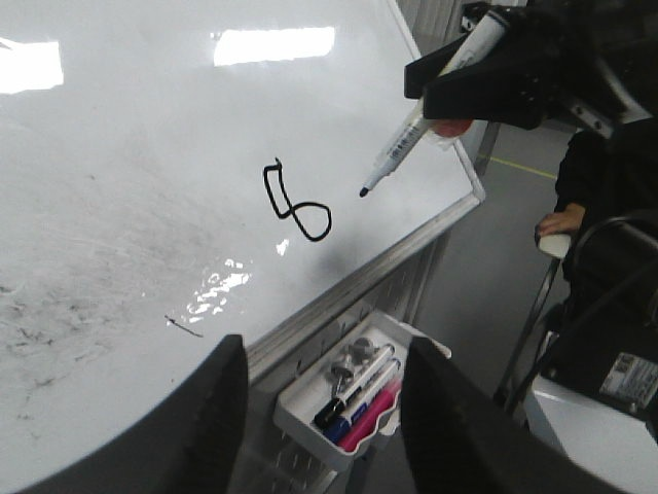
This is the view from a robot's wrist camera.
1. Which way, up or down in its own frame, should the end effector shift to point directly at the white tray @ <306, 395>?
Move down.
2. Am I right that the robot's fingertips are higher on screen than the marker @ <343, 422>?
Yes.
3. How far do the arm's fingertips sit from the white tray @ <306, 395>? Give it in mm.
401 millimeters.
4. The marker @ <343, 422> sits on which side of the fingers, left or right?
Looks like right.
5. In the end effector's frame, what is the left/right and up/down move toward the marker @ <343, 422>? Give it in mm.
Shift 17 millimeters to the right and 260 millimeters down.
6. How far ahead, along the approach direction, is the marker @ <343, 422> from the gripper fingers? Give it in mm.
Approx. 277 millimeters.
